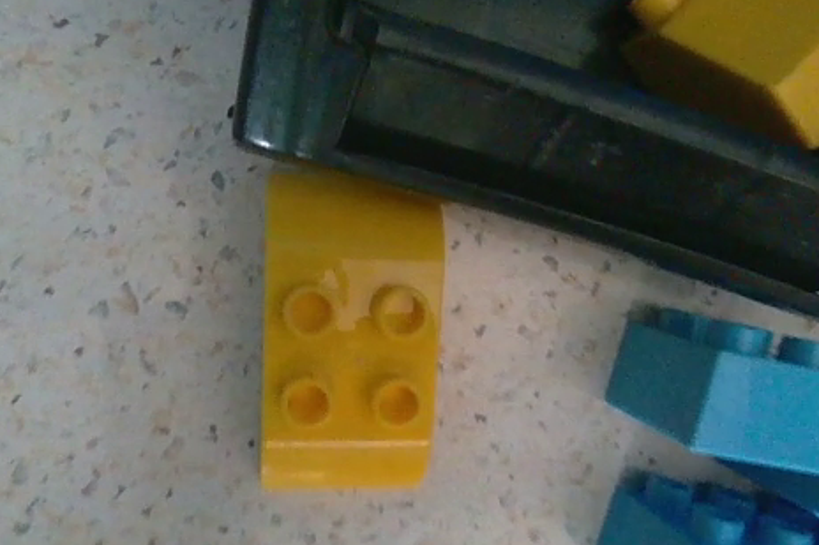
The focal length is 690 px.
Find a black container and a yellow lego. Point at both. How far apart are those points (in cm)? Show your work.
Black container: at (438, 57), depth ~ 9.0 cm
Yellow lego: at (355, 246), depth ~ 12.0 cm
Gap across the image ~ 2.3 cm
Depth gap = 12.0 - 9.0 = 3.0 cm
Distance = sqrt(gap across the image**2 + depth gap**2) = sqrt(2.3**2 + 3.0**2) = 3.8 cm
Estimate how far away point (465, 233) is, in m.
0.140
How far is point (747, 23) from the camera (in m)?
0.113
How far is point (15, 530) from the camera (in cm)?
14.0
